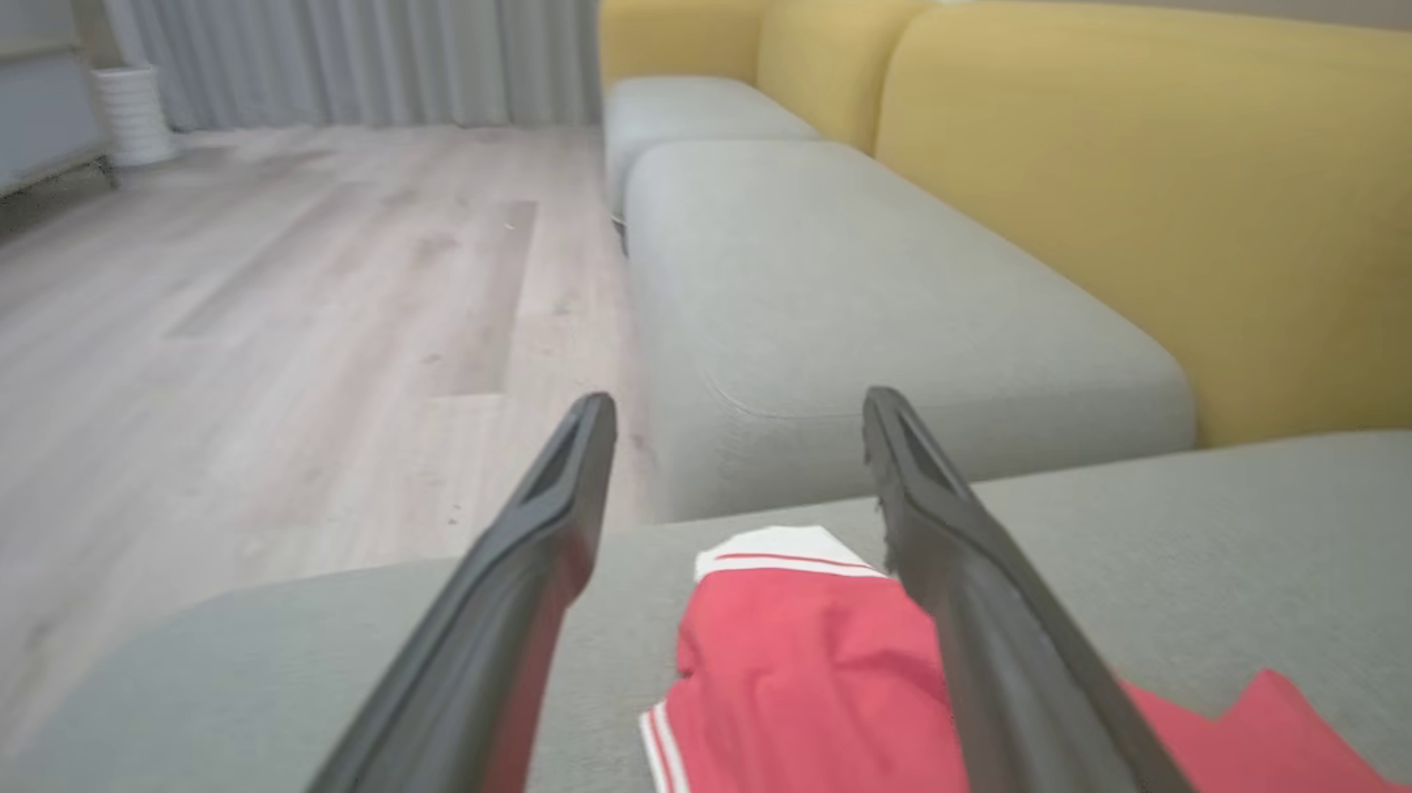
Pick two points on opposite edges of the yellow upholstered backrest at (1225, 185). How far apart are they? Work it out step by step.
Actual span ≈ 50.9 cm
Edges: (1202, 436), (1242, 18)
Apparent span = √((1242 - 1202)² + (436 - 18)²) = 420 px
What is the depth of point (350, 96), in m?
3.228
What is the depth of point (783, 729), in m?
0.257
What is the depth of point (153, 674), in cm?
32.3
